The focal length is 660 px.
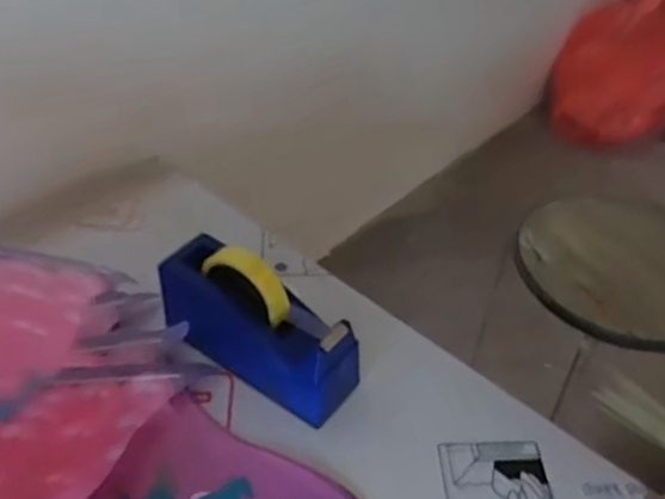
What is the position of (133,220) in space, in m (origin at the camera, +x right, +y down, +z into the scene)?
(-0.256, -0.038, 0.851)

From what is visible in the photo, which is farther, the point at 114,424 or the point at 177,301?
the point at 177,301

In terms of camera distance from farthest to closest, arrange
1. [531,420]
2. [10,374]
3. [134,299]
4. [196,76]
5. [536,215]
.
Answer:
[196,76], [536,215], [134,299], [531,420], [10,374]

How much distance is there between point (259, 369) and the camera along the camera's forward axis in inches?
24.87

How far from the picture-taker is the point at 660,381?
1125 millimetres

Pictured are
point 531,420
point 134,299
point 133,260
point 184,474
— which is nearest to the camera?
point 184,474

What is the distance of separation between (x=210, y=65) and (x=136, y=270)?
766 mm

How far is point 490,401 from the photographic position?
2.136ft

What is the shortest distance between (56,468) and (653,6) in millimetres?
2189

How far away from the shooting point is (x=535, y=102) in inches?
80.99

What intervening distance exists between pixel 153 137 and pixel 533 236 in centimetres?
86.5

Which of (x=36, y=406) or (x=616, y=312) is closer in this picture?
(x=36, y=406)

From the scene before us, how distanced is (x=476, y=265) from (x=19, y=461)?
1.051 meters

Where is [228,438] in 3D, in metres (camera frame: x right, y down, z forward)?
(-0.095, 0.172, 0.604)

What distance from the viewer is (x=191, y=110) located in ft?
4.870

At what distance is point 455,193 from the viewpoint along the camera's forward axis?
1785 millimetres

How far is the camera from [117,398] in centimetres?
61.0

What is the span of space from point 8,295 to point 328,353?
260mm

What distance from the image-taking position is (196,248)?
0.653 meters

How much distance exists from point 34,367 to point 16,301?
0.082 metres

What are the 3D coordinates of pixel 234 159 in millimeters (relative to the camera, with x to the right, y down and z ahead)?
(-240, -221, 1630)

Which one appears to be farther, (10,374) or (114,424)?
(114,424)

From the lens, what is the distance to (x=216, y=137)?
5.048ft
